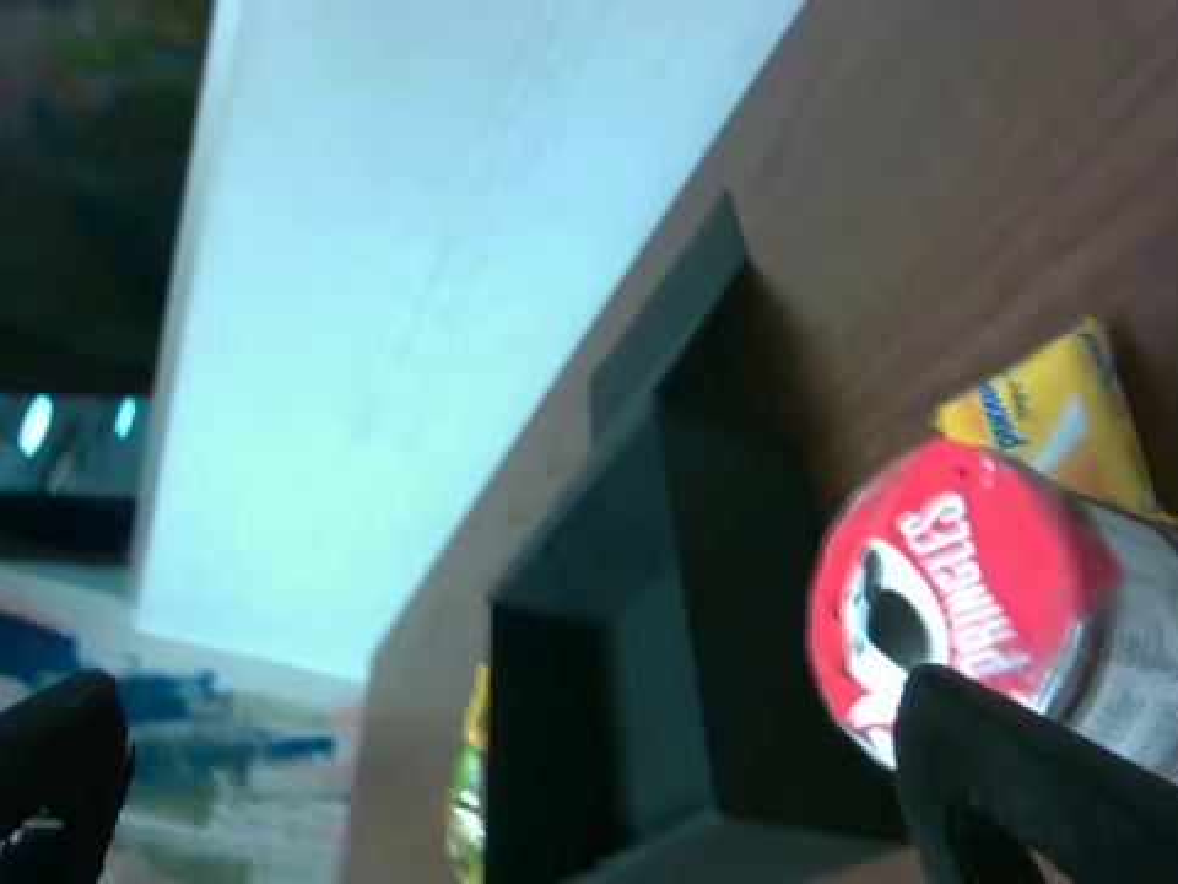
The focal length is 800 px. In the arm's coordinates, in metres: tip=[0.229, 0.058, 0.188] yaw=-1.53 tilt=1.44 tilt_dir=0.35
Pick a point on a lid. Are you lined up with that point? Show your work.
Lid: pixel (963, 575)
Spot straight below the gripper: right of the image
Error right in the image ~ -0.001 m
Error up in the image ~ 0.051 m
Image right, in the arm's axes = (cos(yaw), sin(yaw)) = (cos(-1.53), sin(-1.53)) = (0.041, -0.999)
Image up, in the arm's axes = (-sin(yaw), cos(yaw)) = (0.999, 0.041)
Move = error right * image right + error up * image up = -0.001 * (0.041, -0.999) + 0.051 * (0.999, 0.041) = (0.051, 0.003) m
Goal = tip + move = (0.229, 0.058) + (0.051, 0.003) = (0.280, 0.061) m
Length of the move = sqrt(0.051**2 + 0.003**2) = 0.051 m
Lined up (within 0.02 m)? 0.051 >= 0.02, so no
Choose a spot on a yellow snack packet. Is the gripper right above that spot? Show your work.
Yellow snack packet: pixel (1044, 413)
Spot straight below the gripper: right of the image
Error right in the image ~ -0.002 m
Error up in the image ~ 0.136 m
Image right, in the arm's axes = (cos(yaw), sin(yaw)) = (cos(-1.53), sin(-1.53)) = (0.041, -0.999)
Image up, in the arm's axes = (-sin(yaw), cos(yaw)) = (0.999, 0.041)
Move = error right * image right + error up * image up = -0.002 * (0.041, -0.999) + 0.136 * (0.999, 0.041) = (0.136, 0.008) m
Goal = tip + move = (0.229, 0.058) + (0.136, 0.008) = (0.365, 0.066) m
Length of the move = sqrt(0.136**2 + 0.008**2) = 0.136 m
Lined up (within 0.02 m)? 0.136 >= 0.02, so no
